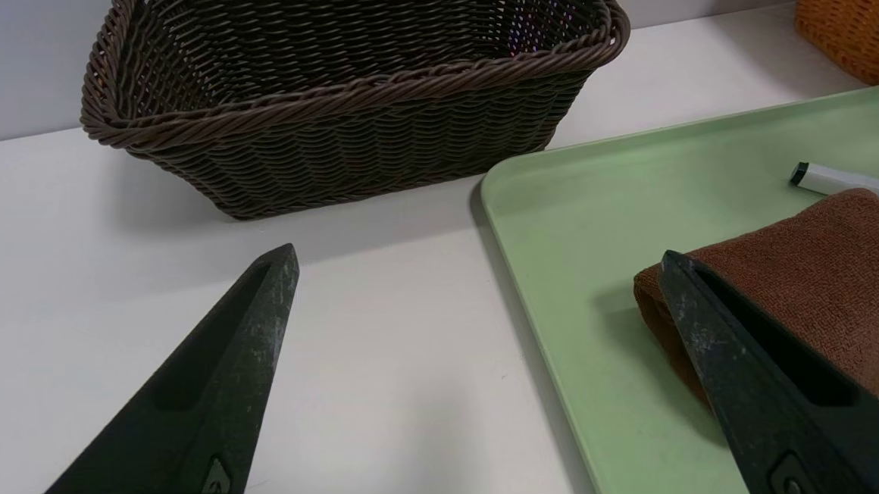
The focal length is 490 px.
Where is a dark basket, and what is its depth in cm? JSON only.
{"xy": [351, 98], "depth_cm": 24.1}
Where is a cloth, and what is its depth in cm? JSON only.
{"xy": [827, 302], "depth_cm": 19.6}
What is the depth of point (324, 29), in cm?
38.7
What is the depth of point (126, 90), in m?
0.277
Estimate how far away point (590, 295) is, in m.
0.275
